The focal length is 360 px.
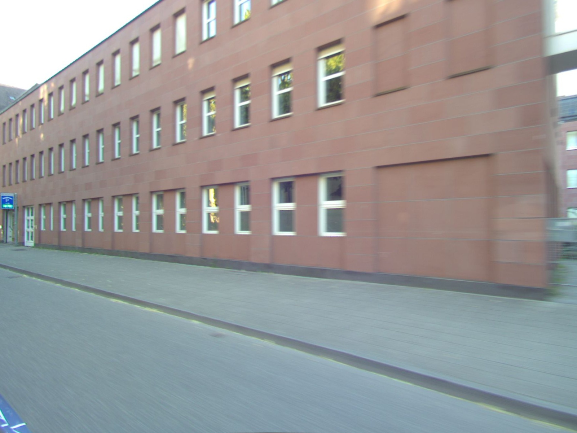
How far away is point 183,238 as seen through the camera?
1215cm

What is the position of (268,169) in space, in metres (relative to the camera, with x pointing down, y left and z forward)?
(-1.24, 0.54, 9.68)

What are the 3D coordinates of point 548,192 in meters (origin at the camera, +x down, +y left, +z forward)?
(-0.38, -4.21, 6.01)

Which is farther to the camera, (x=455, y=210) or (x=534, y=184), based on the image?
(x=455, y=210)

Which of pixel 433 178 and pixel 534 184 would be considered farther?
pixel 433 178

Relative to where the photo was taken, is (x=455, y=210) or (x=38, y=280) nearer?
(x=455, y=210)

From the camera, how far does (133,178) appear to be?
13.9m

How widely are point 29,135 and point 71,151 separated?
21.1 feet

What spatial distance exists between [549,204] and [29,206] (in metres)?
25.5

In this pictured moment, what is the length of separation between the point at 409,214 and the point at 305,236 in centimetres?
265

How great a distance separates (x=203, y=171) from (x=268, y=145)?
2.79m

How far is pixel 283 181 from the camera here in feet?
31.6

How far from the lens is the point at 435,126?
23.3 ft

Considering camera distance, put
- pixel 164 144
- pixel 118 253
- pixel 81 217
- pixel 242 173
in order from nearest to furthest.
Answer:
pixel 242 173 < pixel 164 144 < pixel 118 253 < pixel 81 217

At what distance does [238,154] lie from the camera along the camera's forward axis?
34.1 ft

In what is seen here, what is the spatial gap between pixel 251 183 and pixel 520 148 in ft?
20.5

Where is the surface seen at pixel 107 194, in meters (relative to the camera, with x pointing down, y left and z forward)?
(-0.94, 7.89, 15.34)

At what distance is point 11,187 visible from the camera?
2392 centimetres

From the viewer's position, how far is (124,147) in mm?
14419

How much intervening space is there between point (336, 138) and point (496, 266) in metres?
4.15

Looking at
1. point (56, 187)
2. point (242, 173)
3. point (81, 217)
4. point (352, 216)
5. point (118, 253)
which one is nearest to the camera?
point (352, 216)

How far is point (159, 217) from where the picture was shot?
13.6 m

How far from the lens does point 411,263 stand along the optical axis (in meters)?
7.43
